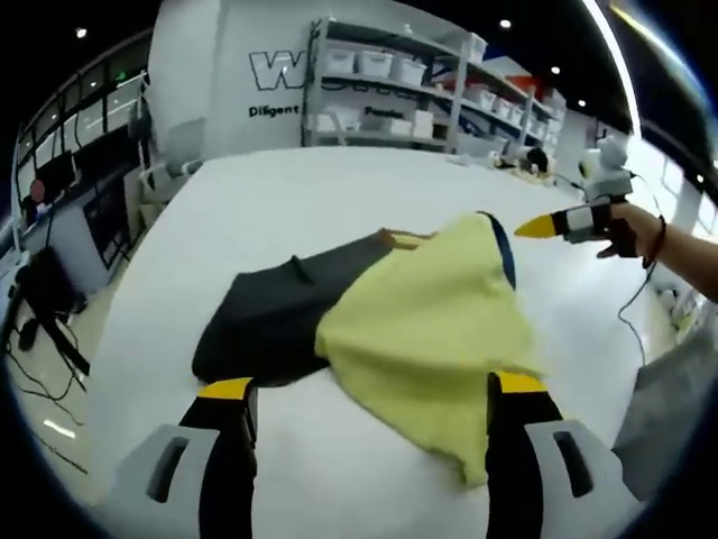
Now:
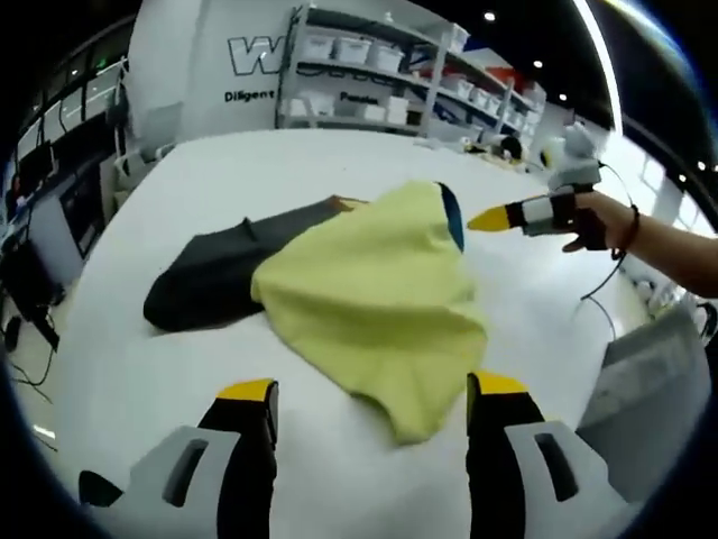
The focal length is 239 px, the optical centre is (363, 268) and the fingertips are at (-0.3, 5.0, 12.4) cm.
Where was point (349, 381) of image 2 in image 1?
[424, 438]
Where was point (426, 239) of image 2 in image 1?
[484, 282]
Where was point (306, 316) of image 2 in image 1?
[377, 374]
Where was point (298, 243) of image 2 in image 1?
[358, 290]
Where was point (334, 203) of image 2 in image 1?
[385, 238]
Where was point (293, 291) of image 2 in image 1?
[362, 348]
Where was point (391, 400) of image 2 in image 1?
[464, 452]
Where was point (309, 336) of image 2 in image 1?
[381, 395]
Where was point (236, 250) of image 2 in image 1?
[291, 297]
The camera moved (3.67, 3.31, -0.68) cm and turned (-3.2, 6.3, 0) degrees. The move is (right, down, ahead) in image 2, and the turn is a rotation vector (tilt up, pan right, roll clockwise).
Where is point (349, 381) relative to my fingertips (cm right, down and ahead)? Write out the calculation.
Match in image 1: (424, 438)
Lens distortion: too large to triangulate
Estimated depth ≈ 15.1 cm
Right of the camera ≈ -1.0 cm
Down from the camera ≈ 7.7 cm
From the fingertips = (right, down, depth) − fingertips = (-1.0, 7.7, 15.1) − (-0.3, 5.0, 12.4) = (-0.7, 2.7, 2.7) cm
If I closed now, would that point be between the fingertips? no
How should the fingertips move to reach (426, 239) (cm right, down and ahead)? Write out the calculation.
Match in image 1: (484, 282)
Lens distortion: too large to triangulate
Estimated depth ≈ 24.4 cm
Right of the camera ≈ 6.6 cm
Down from the camera ≈ -3.1 cm
From the fingertips = (right, down, depth) − fingertips = (6.6, -3.1, 24.4) − (-0.3, 5.0, 12.4) = (6.9, -8.1, 12.0) cm
If I closed now, would that point be between the fingertips? no
